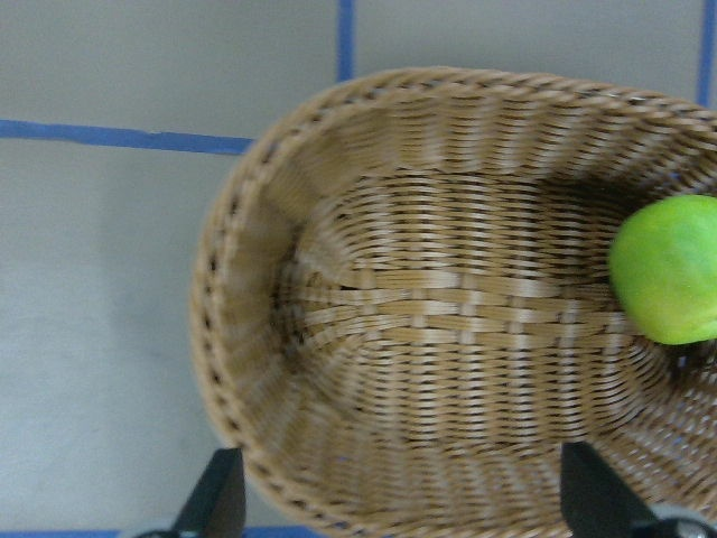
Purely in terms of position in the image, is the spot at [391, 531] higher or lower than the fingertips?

In the image, the spot at [391, 531] appears lower than the fingertips.

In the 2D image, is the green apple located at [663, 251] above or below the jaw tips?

The green apple located at [663, 251] appears above the jaw tips in the 2D image.

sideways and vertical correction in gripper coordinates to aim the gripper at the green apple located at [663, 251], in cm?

Move 15.0 centimeters right and 5.4 centimeters up.

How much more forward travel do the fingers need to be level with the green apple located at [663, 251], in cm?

12.5 centimeters in the pointing direction.

